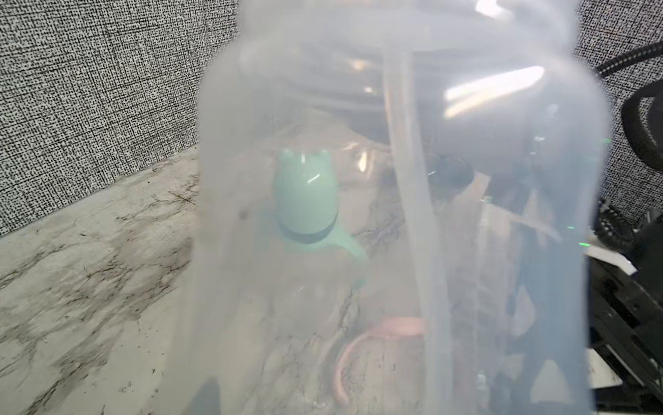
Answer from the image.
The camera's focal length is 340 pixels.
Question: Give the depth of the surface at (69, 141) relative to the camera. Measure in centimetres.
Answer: 47.0 centimeters.

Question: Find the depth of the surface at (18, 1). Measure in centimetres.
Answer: 38.2 centimeters.

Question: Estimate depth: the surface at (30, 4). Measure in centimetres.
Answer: 39.1 centimeters.

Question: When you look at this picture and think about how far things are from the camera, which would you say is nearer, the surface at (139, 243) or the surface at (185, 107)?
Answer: The surface at (139, 243).

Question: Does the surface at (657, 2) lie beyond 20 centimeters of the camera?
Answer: Yes.

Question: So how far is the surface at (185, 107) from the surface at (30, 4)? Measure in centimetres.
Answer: 22.5 centimeters.

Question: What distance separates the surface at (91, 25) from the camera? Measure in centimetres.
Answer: 44.4 centimeters.

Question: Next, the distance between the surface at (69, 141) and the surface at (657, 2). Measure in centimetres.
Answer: 83.1 centimeters.

